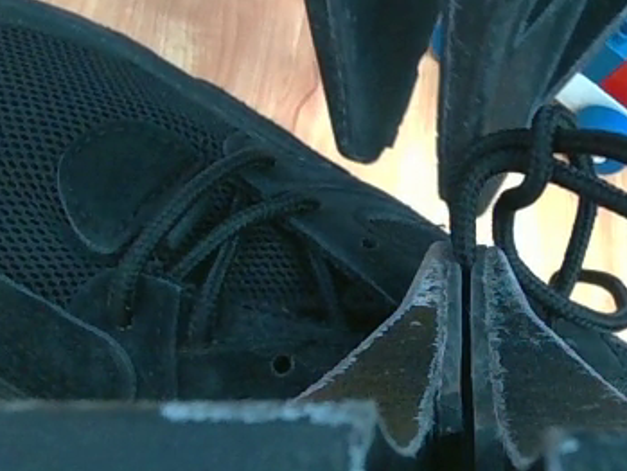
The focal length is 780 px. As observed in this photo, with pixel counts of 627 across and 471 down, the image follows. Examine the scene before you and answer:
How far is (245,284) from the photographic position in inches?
6.24

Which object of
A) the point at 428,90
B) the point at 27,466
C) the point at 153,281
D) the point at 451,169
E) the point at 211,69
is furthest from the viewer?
the point at 428,90

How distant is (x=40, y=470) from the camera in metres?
0.037

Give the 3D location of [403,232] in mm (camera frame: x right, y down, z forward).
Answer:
(20, -1, 173)

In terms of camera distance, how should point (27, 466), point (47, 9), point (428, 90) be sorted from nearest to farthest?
point (27, 466) → point (47, 9) → point (428, 90)

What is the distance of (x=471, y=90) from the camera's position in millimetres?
123

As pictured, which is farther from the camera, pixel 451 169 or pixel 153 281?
pixel 153 281

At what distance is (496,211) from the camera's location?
150 millimetres

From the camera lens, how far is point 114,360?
0.156 metres

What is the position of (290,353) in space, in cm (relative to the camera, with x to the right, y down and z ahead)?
(-0.4, 2.2, 15.1)

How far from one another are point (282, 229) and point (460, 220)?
0.043 meters

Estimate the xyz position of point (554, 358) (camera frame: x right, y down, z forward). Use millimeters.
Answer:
(28, 15, 89)

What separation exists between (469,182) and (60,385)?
0.283 ft

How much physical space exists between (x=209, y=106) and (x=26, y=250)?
0.162ft

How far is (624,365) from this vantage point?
16.1 centimetres

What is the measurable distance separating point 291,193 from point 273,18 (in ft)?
0.418

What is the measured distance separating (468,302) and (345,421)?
79 millimetres

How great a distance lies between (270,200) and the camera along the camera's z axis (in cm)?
16.3

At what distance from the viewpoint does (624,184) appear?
298mm

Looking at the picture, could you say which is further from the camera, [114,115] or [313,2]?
[114,115]

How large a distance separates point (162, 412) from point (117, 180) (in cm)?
13.1

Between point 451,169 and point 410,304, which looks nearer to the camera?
point 410,304

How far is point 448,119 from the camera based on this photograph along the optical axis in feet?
0.423
